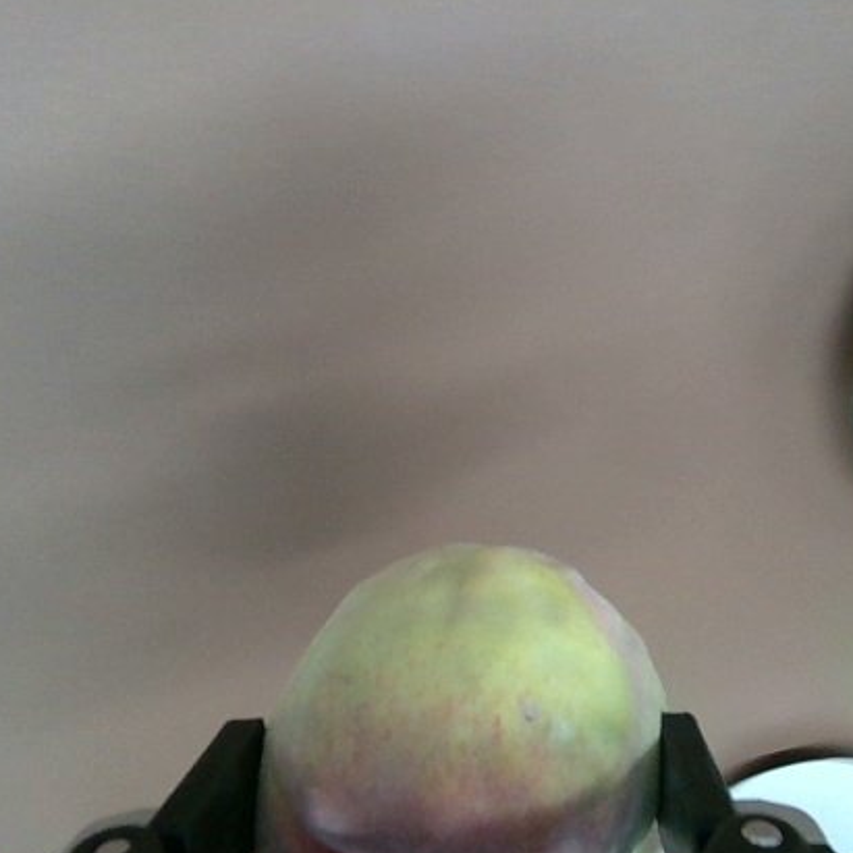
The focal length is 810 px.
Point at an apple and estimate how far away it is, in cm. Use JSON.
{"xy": [463, 737], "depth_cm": 12.7}
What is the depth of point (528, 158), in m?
0.304
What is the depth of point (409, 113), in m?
0.293
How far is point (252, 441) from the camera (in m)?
0.362
